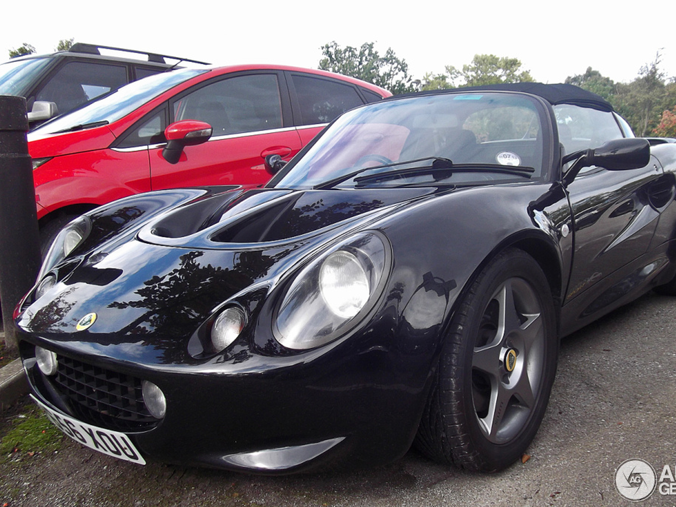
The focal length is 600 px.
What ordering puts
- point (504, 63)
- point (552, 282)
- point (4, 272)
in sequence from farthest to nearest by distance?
point (504, 63) > point (4, 272) > point (552, 282)

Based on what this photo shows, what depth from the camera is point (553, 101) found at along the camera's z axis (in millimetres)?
2677

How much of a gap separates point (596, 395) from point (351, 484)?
3.78ft

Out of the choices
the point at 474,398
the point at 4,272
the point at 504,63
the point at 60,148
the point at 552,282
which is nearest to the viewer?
the point at 474,398

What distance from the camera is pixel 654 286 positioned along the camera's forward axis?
3.41 meters

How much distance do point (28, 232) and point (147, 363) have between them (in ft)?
5.53

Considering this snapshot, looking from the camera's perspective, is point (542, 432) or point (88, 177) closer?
point (542, 432)

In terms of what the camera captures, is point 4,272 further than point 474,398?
Yes

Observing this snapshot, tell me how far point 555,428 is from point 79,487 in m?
1.59

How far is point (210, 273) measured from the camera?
1.75 meters

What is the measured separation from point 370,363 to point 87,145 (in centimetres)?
268

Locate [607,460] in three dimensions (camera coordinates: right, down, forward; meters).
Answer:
(0.85, 0.65, 1.86)

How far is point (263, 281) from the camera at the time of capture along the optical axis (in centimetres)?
164

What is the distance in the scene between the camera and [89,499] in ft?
5.83

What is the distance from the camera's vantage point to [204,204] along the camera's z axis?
100 inches

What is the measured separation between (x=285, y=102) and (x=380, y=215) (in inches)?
114

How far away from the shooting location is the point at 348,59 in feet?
169

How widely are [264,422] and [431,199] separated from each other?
2.78 ft

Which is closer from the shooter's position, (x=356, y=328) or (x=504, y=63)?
(x=356, y=328)

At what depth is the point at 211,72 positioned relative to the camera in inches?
164

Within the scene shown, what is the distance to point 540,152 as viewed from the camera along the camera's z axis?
7.97 feet

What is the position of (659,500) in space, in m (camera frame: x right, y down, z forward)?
(0.90, 0.70, 1.67)

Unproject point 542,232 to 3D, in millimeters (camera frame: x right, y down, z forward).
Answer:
(694, -71, 2014)
